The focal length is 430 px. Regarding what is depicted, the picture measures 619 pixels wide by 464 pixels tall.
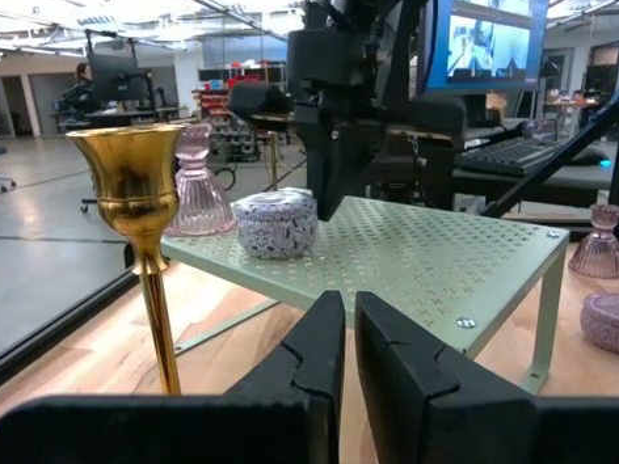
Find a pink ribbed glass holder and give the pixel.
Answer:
(198, 192)

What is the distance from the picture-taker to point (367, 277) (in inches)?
10.76

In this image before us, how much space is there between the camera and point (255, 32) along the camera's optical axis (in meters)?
4.417

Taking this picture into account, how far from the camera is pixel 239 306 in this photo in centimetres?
53.4

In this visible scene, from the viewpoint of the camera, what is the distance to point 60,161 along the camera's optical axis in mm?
4744

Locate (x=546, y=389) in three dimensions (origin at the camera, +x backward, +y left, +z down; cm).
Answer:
(-37.0, -20.8, 13.9)

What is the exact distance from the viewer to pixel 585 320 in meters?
0.431

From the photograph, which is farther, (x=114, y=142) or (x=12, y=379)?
(x=12, y=379)

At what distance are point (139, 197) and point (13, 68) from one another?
568.0 cm

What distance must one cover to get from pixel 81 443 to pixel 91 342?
1.652ft

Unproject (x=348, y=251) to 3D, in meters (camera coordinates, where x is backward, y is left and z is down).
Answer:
(-0.316, -0.029, 0.014)

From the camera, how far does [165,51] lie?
4373mm

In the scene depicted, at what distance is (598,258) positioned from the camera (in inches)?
22.58

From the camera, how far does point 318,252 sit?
318mm

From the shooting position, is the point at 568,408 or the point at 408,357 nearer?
the point at 568,408

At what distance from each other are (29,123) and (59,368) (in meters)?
5.343

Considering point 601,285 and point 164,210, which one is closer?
point 164,210

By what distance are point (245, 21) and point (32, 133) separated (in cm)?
271.5
